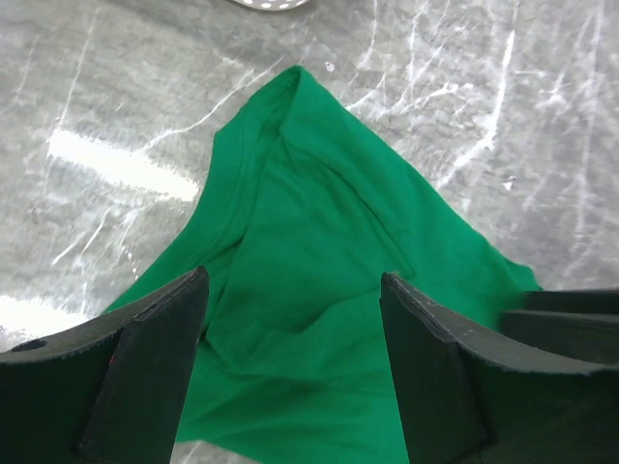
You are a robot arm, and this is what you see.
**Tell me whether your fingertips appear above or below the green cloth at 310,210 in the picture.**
Below.

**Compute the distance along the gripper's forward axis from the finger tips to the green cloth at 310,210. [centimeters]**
Around 8.8 cm.

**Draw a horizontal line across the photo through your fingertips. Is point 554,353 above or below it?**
Below.

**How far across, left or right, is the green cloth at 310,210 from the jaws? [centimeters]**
0.7 cm right.

